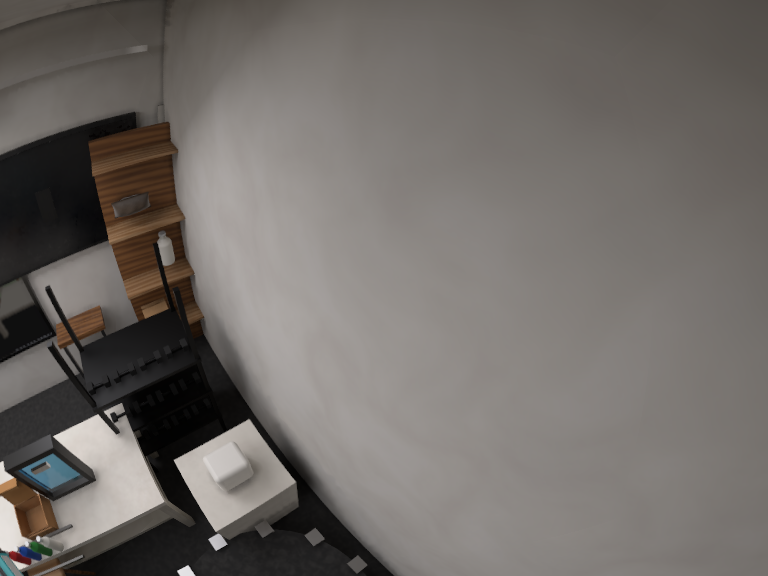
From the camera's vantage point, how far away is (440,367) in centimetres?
72.8

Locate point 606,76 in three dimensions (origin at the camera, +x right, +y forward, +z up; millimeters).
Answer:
(277, 306, 264)

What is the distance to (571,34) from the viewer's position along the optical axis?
1.016 feet

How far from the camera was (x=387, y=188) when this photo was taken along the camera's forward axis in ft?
2.144

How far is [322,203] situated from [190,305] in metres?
2.547

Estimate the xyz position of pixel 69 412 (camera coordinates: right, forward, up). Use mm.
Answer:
(-2869, 2033, -1136)

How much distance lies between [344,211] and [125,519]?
1984 mm

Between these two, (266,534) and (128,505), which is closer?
(128,505)

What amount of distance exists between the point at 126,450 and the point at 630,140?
2.457m

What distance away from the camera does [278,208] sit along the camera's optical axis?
3.303ft

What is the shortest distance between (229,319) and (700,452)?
221.7cm

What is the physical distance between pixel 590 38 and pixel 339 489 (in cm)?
209.3

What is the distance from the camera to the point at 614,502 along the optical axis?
48.3 cm

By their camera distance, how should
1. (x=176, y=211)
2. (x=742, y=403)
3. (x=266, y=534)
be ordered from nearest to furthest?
(x=742, y=403), (x=266, y=534), (x=176, y=211)

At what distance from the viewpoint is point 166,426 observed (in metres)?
1.952

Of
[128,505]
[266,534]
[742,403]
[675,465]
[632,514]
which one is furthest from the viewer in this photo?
[266,534]

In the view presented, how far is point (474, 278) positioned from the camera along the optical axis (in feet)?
1.909

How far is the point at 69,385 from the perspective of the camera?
2213mm

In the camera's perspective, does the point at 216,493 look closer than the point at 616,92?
No

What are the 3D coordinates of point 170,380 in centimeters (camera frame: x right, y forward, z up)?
(-143.2, 193.1, -62.1)

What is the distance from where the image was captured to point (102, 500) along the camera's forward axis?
1.191 meters

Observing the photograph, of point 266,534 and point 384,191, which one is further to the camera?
point 266,534

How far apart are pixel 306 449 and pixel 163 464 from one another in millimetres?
1386
